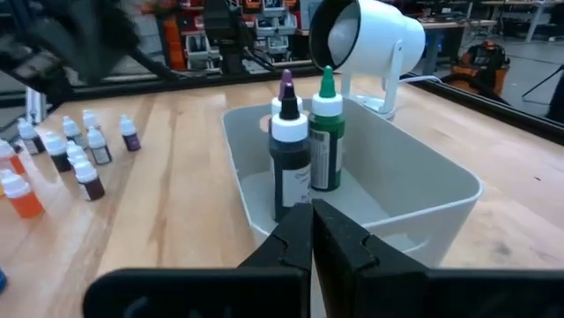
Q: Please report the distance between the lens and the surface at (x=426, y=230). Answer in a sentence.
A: In camera coordinates, the surface at (x=426, y=230) has a depth of 16.3 cm.
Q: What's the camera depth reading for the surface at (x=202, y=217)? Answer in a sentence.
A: The surface at (x=202, y=217) appears at a camera distance of 26.9 cm.
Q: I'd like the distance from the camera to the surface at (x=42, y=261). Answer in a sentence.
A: The surface at (x=42, y=261) lies at roughly 22.8 cm from the camera.
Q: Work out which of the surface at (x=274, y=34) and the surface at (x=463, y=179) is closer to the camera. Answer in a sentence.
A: In this photo, of the surface at (x=274, y=34) and the surface at (x=463, y=179), the one closer to the camera is the surface at (x=463, y=179).
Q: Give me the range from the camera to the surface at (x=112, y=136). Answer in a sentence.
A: The surface at (x=112, y=136) is at a depth of 43.4 cm.
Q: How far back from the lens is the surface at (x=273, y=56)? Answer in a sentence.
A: The surface at (x=273, y=56) has a depth from the camera of 219.5 cm.
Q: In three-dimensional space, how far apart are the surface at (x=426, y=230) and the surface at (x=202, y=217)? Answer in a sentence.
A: Taking depth into account, the surface at (x=426, y=230) and the surface at (x=202, y=217) are 19.1 cm apart.
